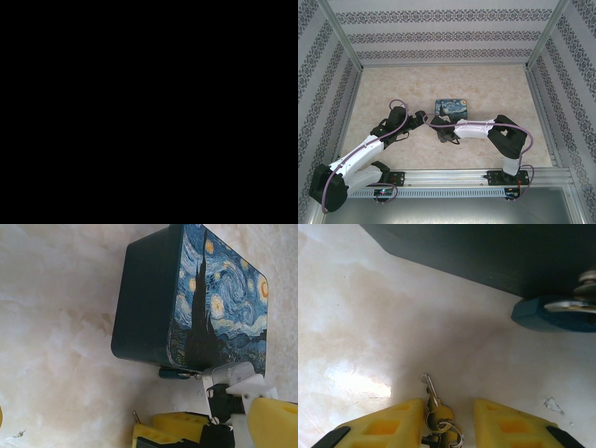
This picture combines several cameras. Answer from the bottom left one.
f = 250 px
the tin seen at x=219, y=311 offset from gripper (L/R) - right by 9 cm
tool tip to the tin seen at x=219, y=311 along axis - 14 cm
